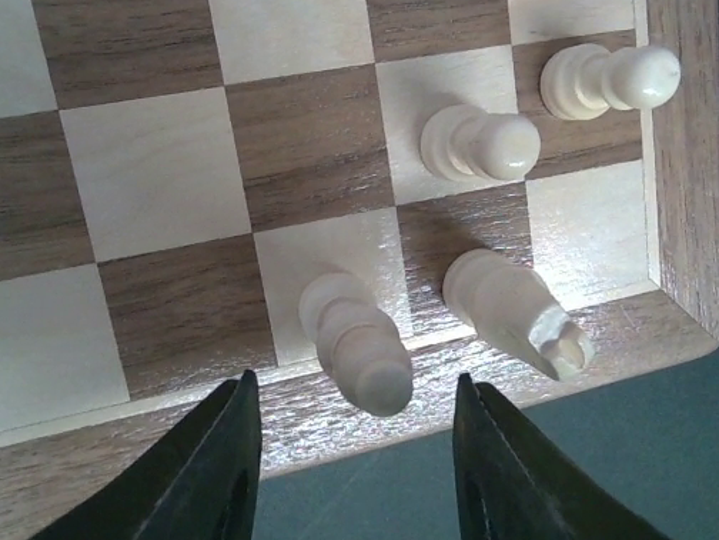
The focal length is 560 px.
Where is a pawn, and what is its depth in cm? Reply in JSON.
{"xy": [587, 80], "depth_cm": 11.1}
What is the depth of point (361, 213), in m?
0.118
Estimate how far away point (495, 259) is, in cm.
11.7
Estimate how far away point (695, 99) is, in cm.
13.1
